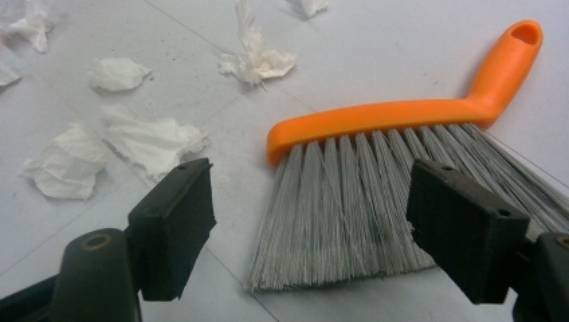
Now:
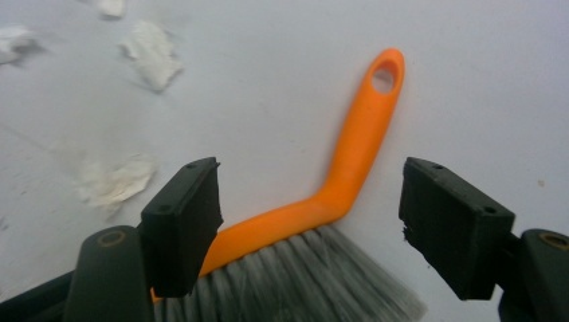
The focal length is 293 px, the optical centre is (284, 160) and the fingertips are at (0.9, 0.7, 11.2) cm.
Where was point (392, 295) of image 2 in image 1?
[556, 199]
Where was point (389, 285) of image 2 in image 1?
[549, 189]
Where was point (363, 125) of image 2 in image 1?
[507, 60]
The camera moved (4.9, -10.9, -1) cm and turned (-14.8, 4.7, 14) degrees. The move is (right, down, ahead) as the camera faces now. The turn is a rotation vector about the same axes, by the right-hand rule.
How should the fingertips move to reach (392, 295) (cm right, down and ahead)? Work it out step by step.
Match in image 1: (556, 199)
Lens distortion: small
Without the rotation = (556, 199) rotated by (14.8, -4.7, -14) degrees = (513, 62)
Parallax in y = 62 - 295 = -233 px
Pixels from centre = 62 - 160 = -98 px
Depth = (focal length · move down - pixels from centre · move ahead) / parallax = (293 · (-10.9) - (-98) · (-1)) / (-233) = (-3193.7 - 98) / (-233) = -3291.7 / (-233) = 14.1 cm
Right of the camera = (x - centre x) · depth / focal length = (392 - 284) · 14.1 / 293 = 5.2 cm
Down from the camera = (y - centre y) · depth / focal length = (295 - 160) · 14.1 / 293 = 6.5 cm
Offset = (right, down, depth) - fingertips = (5.2, 6.5, 14.1) - (0.9, 0.7, 11.2) = (4.3, 5.8, 2.9) cm
If I closed now, would that point be between the fingertips? no
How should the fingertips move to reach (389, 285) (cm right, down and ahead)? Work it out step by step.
Match in image 1: (549, 189)
Lens distortion: small
Without the rotation = (549, 189) rotated by (14.8, -4.7, -14) degrees = (507, 54)
Parallax in y = 54 - 285 = -231 px
Pixels from centre = 54 - 160 = -106 px
Depth = (focal length · move down - pixels from centre · move ahead) / parallax = (293 · (-10.9) - (-106) · (-1)) / (-231) = (-3193.7 - 106) / (-231) = -3299.7 / (-231) = 14.3 cm
Right of the camera = (x - centre x) · depth / focal length = (389 - 284) · 14.3 / 293 = 5.1 cm
Down from the camera = (y - centre y) · depth / focal length = (285 - 160) · 14.3 / 293 = 6.1 cm
Offset = (right, down, depth) - fingertips = (5.1, 6.1, 14.3) - (0.9, 0.7, 11.2) = (4.2, 5.4, 3.1) cm
If I closed now, would that point be between the fingertips? no
